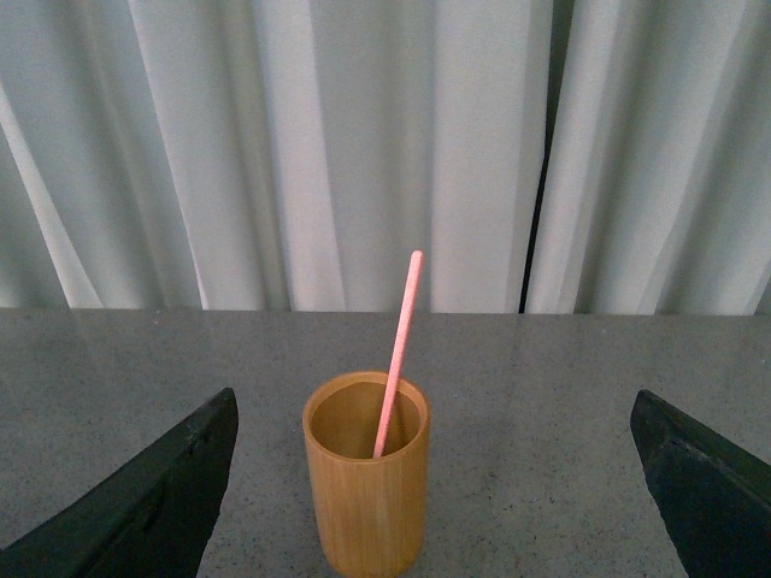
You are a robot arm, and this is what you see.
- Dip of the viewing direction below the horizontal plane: 29°
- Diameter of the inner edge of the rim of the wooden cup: 7 cm
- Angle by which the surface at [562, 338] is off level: 0°
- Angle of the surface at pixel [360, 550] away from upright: 3°
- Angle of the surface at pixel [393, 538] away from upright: 2°
